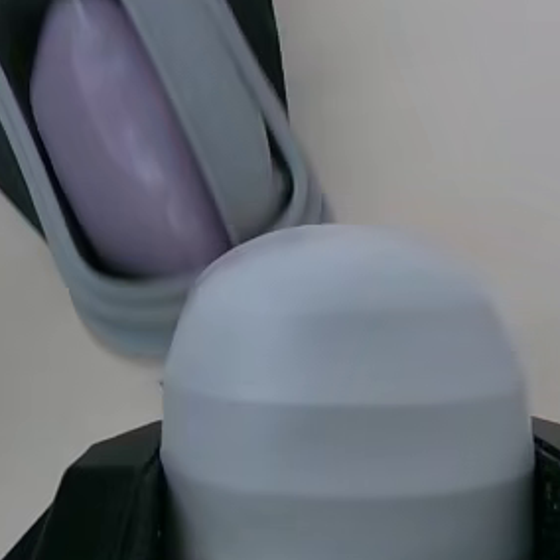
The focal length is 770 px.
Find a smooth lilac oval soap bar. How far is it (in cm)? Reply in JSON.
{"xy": [121, 154], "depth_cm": 11.2}
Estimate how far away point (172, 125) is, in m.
0.114
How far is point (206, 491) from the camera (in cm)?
7.7
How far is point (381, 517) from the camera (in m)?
0.074
